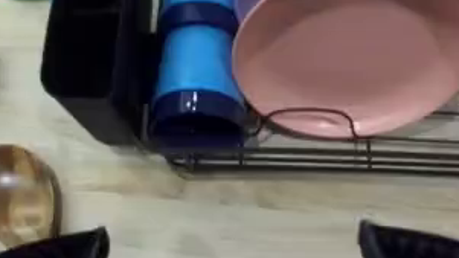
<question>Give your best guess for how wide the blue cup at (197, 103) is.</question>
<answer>0.060m</answer>
